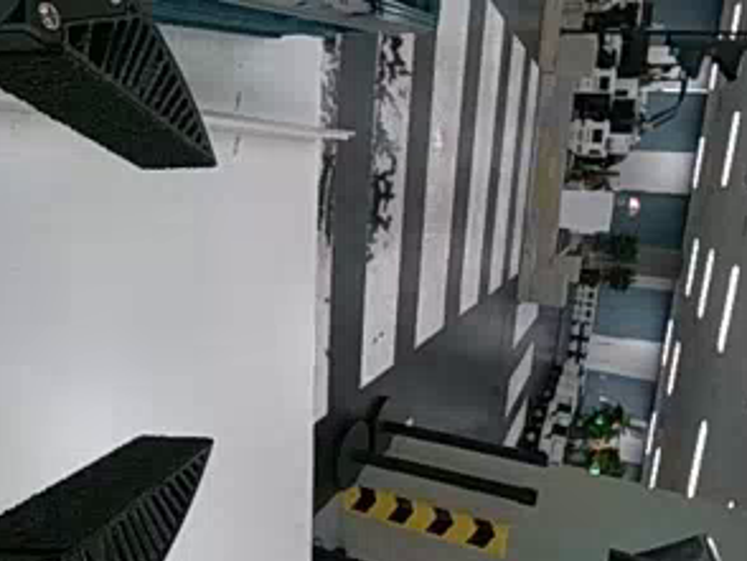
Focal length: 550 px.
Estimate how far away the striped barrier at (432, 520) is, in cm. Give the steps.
Physical size ≈ 78.5 cm
Opposite edges: (344, 494), (507, 543)
Apparent size = √((507 - 344)² + (543 - 494)²) = 170 px
Distance from the camera = focal length · physical size / apparent size = 550 · 78.5 / 170 = 254.0 cm
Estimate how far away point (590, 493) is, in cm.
281.6
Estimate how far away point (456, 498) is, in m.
2.68
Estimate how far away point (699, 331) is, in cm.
948.9
